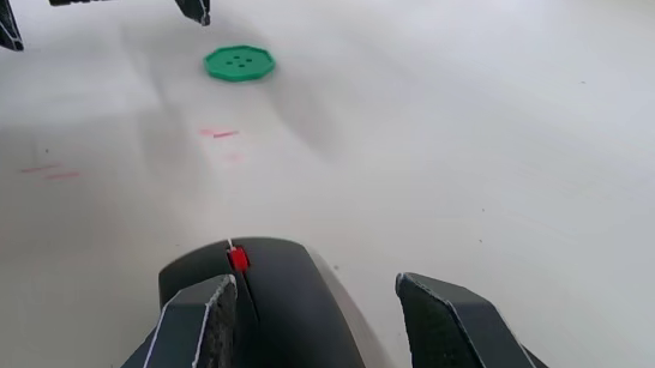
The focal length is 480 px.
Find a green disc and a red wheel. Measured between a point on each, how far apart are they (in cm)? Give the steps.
Green disc: pixel (238, 64), depth: about 32.3 cm
Red wheel: pixel (238, 260), depth: about 16.3 cm
Gap in the image plane: about 13.3 cm
Depth gap = 32.3 - 16.3 = 16.0 cm
Distance = sqrt(gap in the image plane^2 + depth gap^2) = sqrt(13.3^2 + 16.0^2) = 20.8 cm
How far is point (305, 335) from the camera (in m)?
0.15
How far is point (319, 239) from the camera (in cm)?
21.2
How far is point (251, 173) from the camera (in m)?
0.25
